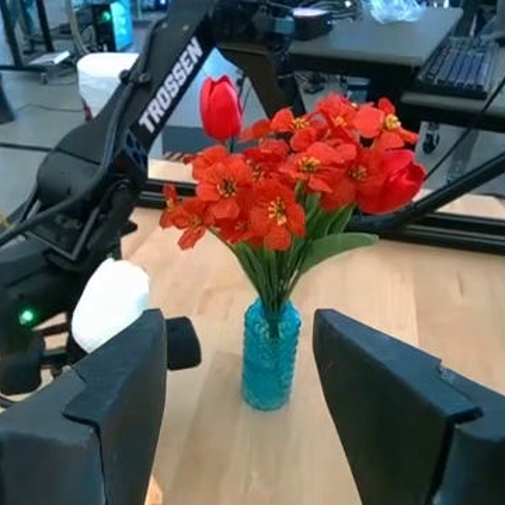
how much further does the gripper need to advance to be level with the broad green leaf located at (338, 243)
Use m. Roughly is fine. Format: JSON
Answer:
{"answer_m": 0.21}
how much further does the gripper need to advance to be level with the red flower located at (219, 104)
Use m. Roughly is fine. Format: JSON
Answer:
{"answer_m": 0.25}
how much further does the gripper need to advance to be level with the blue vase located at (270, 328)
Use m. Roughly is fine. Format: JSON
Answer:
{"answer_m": 0.28}
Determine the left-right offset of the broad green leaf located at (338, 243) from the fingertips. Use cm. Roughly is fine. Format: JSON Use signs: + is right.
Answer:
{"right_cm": 9}
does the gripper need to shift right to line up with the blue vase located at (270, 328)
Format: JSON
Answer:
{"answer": true}
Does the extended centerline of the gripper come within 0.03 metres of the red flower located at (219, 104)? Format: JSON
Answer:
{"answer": false}
